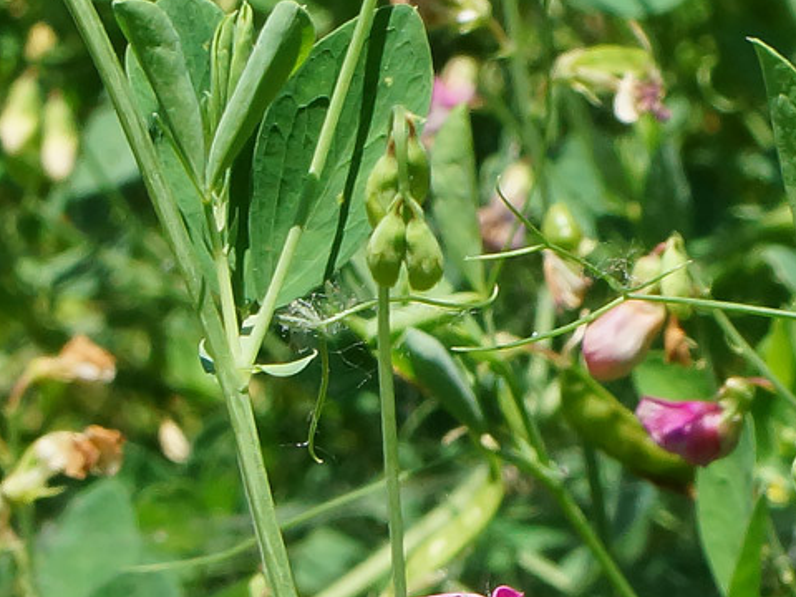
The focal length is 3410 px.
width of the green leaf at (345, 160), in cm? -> Around 1.2 centimetres across.
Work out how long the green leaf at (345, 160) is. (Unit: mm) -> I'd say 34 millimetres.
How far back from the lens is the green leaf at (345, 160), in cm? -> The green leaf at (345, 160) sits about 34.7 centimetres away.
